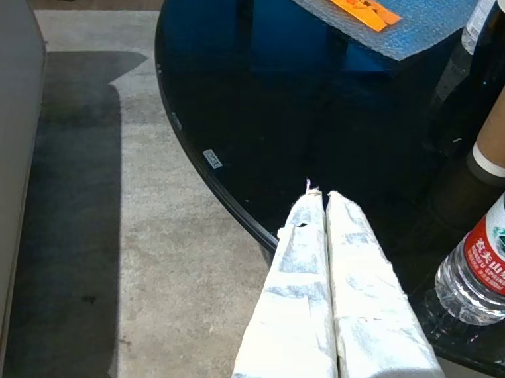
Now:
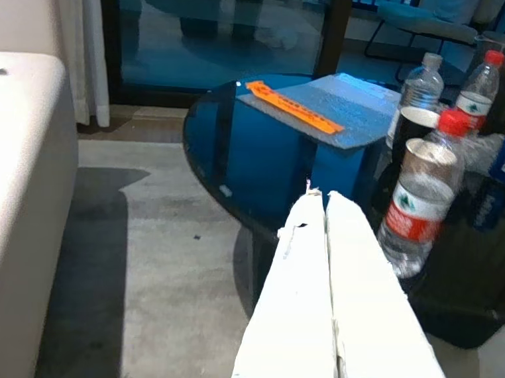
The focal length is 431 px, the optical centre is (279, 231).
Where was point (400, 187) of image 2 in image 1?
[504, 215]
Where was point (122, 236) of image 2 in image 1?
[114, 150]
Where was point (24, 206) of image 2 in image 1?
out of view
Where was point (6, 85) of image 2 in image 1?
out of view
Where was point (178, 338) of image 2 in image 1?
[182, 288]
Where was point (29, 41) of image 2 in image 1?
out of view
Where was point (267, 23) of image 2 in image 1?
out of view
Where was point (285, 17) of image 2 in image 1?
out of view
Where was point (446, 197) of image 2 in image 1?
out of view
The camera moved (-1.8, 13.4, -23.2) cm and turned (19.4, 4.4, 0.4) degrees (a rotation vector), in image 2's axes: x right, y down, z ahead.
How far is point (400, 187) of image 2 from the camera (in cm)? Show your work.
In image 1: (504, 215)
Lens distortion: small
With the camera's turn undone = (504, 215) rotated by (-19.4, -4.4, -0.4) degrees = (473, 361)
Disparity in y = 361 − 187 = 174 px
Pixels from centre = 361 − 231 = 130 px
Depth = (focal length × move down − pixels from centre × move ahead) ÷ disparity = (431 × 13.4 − 130 × (-23.2)) ÷ 174 = (5775.4 − (-3016)) ÷ 174 = 8791.4 ÷ 174 = 50.5 cm
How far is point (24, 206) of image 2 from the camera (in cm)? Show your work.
In image 1: out of view, so can't triangulate
Depth by eye ≈ 61.7 cm
